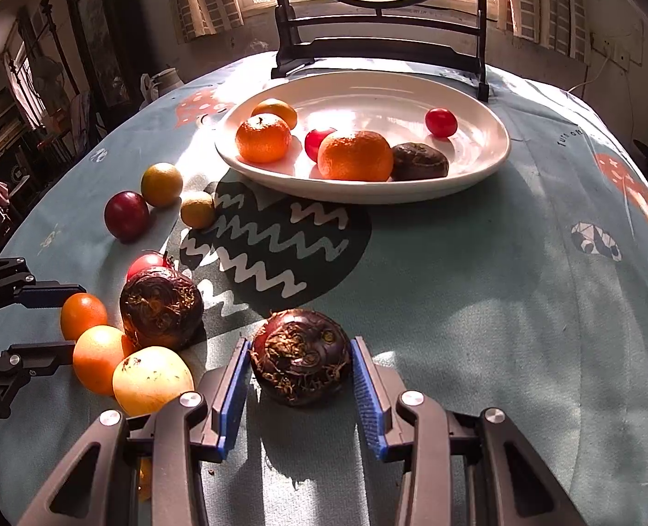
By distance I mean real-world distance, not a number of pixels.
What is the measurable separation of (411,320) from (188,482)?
11.5 centimetres

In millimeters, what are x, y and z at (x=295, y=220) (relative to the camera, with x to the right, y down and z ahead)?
(-18, -27, 180)

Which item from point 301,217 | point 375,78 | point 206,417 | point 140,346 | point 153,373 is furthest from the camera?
point 375,78

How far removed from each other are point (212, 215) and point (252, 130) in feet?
0.234

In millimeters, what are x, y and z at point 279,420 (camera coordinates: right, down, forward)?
(-18, 69, 109)

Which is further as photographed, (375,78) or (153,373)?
(375,78)

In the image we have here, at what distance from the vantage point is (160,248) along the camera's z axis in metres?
0.184

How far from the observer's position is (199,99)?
37.0 centimetres

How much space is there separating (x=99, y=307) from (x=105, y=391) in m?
0.059

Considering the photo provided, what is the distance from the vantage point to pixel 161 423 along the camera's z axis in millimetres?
58

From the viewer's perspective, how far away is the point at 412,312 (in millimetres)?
133

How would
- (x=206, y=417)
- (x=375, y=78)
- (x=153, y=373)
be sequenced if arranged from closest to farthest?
(x=206, y=417), (x=153, y=373), (x=375, y=78)

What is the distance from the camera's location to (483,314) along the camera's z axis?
12.5cm

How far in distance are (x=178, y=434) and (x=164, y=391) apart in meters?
0.047

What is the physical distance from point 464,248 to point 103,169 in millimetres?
428

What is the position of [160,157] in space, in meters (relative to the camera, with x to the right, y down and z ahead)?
(-0.185, -0.124, 0.273)

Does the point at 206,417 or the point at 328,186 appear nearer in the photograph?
the point at 206,417

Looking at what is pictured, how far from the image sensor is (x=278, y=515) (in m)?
0.080

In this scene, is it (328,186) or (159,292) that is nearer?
(159,292)

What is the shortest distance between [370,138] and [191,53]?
1.501m

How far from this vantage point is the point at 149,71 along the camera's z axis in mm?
1084

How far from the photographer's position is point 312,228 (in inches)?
6.83

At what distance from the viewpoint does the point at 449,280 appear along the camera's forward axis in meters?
0.141
